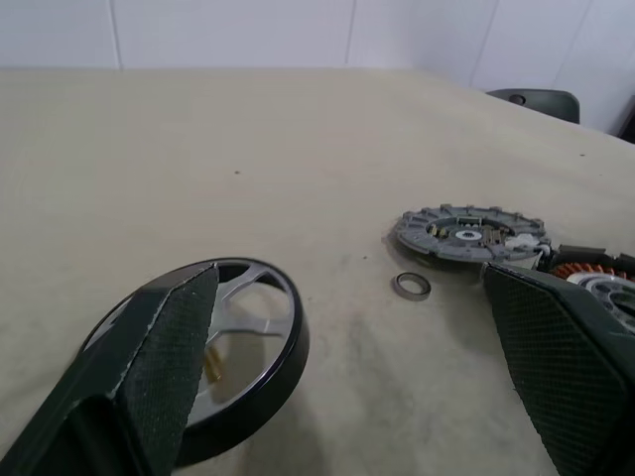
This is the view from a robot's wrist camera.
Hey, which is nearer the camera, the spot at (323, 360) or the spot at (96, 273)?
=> the spot at (323, 360)
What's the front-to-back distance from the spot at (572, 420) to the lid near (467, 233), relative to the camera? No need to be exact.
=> 7 inches
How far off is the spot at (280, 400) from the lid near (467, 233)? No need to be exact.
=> 6 inches
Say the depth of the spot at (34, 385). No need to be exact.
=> 5 inches
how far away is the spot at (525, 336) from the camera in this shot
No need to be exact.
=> 3 inches
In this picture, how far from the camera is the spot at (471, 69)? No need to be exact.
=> 37 inches
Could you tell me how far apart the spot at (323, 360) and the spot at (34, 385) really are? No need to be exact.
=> 4 inches
